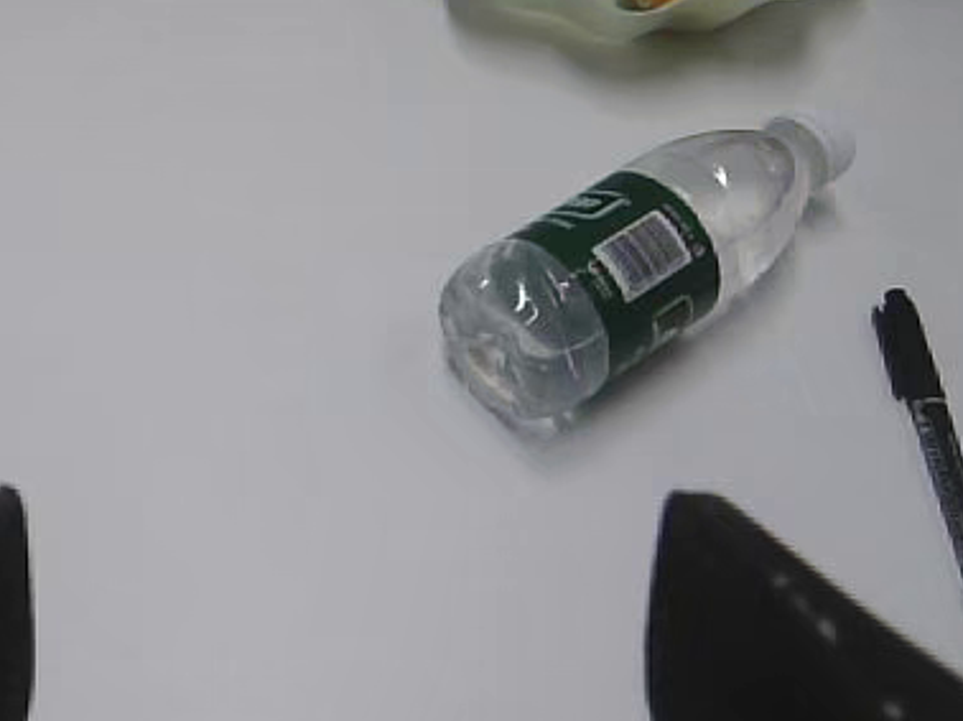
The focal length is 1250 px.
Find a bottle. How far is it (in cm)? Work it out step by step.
Position in the image: (556, 306)
Opposite edges: (604, 182), (700, 320)
Apparent size = sqrt((700 - 604)^2 + (320 - 182)^2) = 168 px
Physical size: about 5.6 cm
Depth = focal length * physical size / apparent size = 1250 * 5.6 / 168 = 41.7 cm
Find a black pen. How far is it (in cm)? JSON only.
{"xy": [903, 342], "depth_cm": 43.9}
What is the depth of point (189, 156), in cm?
51.5
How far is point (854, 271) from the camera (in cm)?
47.2
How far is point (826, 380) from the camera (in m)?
0.437
